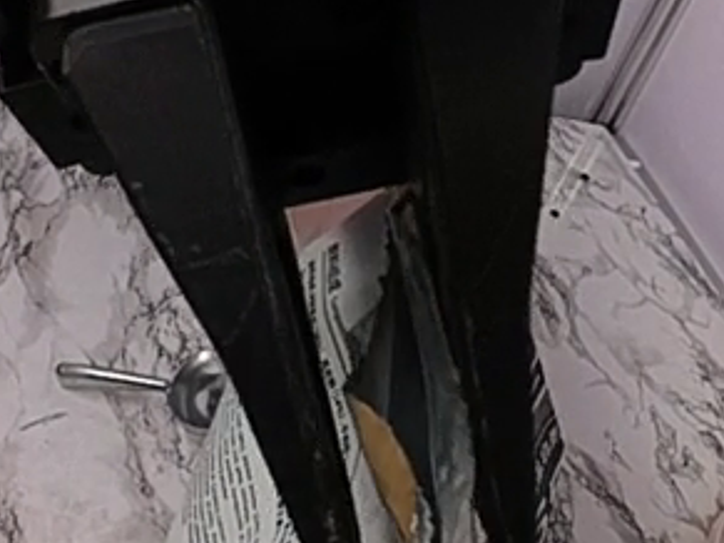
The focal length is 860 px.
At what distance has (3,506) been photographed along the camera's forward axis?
15.71 inches

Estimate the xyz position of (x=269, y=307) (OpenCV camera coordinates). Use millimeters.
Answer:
(-11, 4, 102)

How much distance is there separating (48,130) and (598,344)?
22.13 inches

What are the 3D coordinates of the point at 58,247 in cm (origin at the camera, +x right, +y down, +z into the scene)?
(-20.0, -1.3, 54.4)

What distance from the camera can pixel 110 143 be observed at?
10.2 cm

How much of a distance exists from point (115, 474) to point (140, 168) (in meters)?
0.372

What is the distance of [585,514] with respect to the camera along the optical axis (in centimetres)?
51.8

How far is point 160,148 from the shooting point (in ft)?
0.334

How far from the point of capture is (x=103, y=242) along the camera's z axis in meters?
0.559

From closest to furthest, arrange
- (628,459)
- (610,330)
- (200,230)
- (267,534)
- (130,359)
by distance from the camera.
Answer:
(200,230) < (267,534) < (130,359) < (628,459) < (610,330)

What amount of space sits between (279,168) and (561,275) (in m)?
0.582

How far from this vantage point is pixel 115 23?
0.104 m

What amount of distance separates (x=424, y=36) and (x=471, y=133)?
0.013 meters

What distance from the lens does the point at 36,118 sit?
0.458ft

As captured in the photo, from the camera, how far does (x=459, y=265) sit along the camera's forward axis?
4.02 inches

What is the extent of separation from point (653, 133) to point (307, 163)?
0.850m

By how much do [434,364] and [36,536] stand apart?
348mm

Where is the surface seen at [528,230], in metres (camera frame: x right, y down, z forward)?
(0.020, -0.005, 0.102)

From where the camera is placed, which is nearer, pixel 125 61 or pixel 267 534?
pixel 125 61

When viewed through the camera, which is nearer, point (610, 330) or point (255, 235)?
point (255, 235)

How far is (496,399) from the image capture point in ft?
0.336

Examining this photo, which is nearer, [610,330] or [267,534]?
[267,534]

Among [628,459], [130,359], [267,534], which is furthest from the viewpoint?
[628,459]
